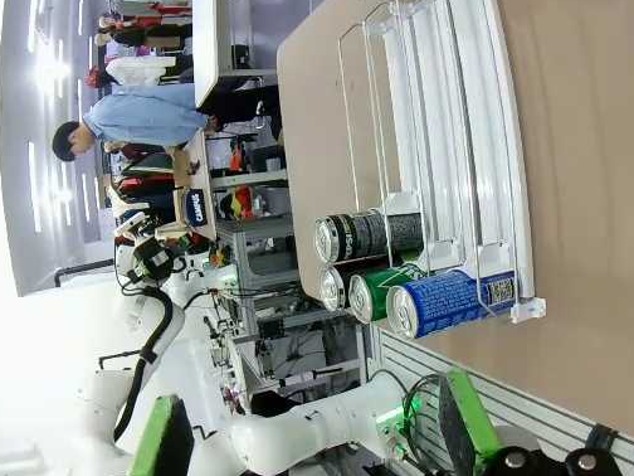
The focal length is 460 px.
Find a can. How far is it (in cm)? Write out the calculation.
Pixel: (442, 301)
Endpoints: (445, 274), (458, 324)
Span in pixels = sqrt((458 - 445)^2 + (324 - 274)^2) = 52 px
Real span ≈ 4.7 cm
Distance = focal length * real span / span in pixels = 460 * 4.7 / 52 = 41.6 cm
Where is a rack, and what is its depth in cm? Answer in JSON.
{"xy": [442, 108], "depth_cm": 51.1}
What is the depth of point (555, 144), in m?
0.381
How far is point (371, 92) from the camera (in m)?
0.646
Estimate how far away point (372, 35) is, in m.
0.622
